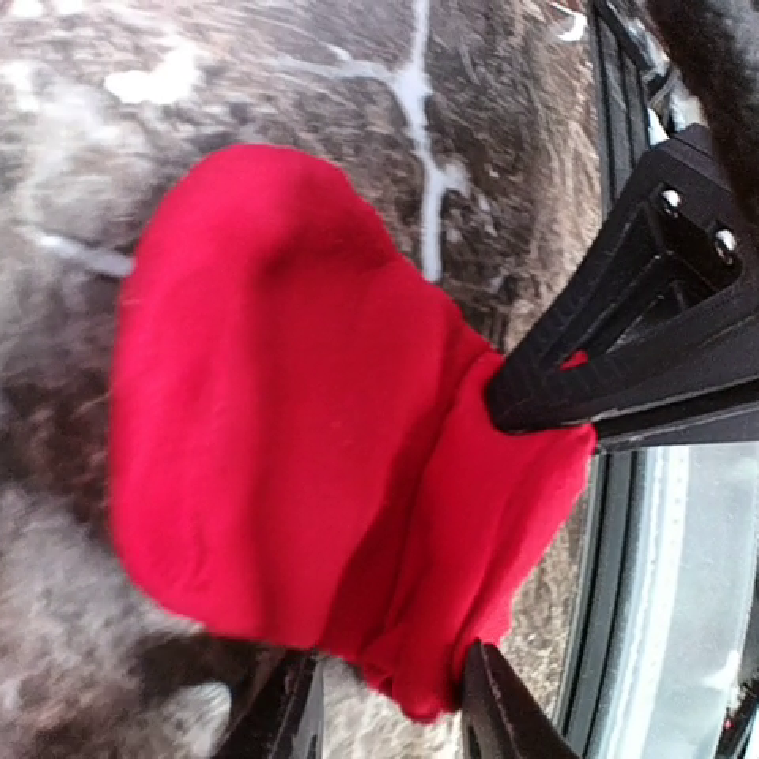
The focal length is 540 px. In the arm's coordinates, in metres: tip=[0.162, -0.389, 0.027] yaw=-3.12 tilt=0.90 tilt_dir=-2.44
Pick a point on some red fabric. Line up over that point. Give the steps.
Red fabric: at (320, 490)
Going straight down, the gripper lands at: (390, 664)
Gap right in the image ≈ -0.007 m
Gap up in the image ≈ 0.033 m
Image right, in the arm's axes = (cos(yaw), sin(yaw)) = (cos(-3.12), sin(-3.12)) = (-1.000, -0.022)
Image up, in the arm's axes = (-sin(yaw), cos(yaw)) = (0.022, -1.000)
Move = gap right × image right + gap up × image up = -0.007 × (-1.000, -0.022) + 0.033 × (0.022, -1.000) = (0.008, -0.033) m
New position = tip + move = (0.162, -0.389) + (0.008, -0.033) = (0.170, -0.422) m
Distance to move = √(0.008² + (-0.033)²) = 0.034 m
Already lined up (within 0.02 m)? 0.034 ≥ 0.02, so no
